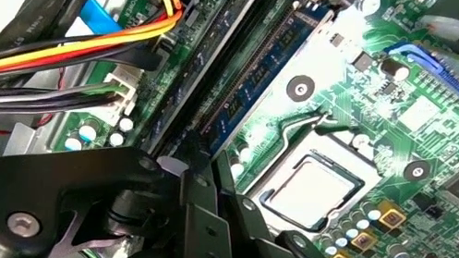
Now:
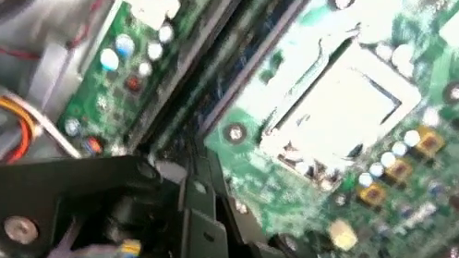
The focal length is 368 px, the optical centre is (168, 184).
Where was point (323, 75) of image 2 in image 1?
[286, 155]
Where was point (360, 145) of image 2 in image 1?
[325, 218]
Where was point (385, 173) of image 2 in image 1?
[350, 243]
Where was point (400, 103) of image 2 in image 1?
[361, 182]
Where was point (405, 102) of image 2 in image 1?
[367, 181]
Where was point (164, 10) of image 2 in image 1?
[121, 110]
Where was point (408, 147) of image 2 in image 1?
[371, 220]
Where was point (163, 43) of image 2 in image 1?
[122, 132]
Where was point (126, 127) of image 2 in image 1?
hidden
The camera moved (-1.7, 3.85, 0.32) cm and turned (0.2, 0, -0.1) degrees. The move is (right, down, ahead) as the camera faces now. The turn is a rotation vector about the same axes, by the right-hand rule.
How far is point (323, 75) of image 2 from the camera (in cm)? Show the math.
Match in image 1: (286, 155)
Lens distortion: small
Corrected for the turn = (286, 155) rotated by (-0.2, 0, 0.1) degrees = (286, 156)
Parallax in y = 156 - 75 = 81 px
Pixels from centre = 156 - 184 = -28 px
Depth = (focal length · move down - pixels from centre · move ahead) / parallax = (368 · 3.85 - (-28) · 0.32) / 81 = (1416.8 - (-8.96)) / 81 = 1425.76 / 81 = 17.6 cm
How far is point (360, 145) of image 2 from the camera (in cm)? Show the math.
Match in image 1: (325, 218)
Lens distortion: small
Corrected for the turn = (325, 218) rotated by (-0.2, 0, 0.1) degrees = (325, 220)
Parallax in y = 220 - 145 = 75 px
Pixels from centre = 220 - 184 = 36 px
Depth = (focal length · move down - pixels from centre · move ahead) / parallax = (368 · 3.85 - 36 · 0.32) / 75 = (1416.8 - 11.52) / 75 = 1405.28 / 75 = 18.7 cm
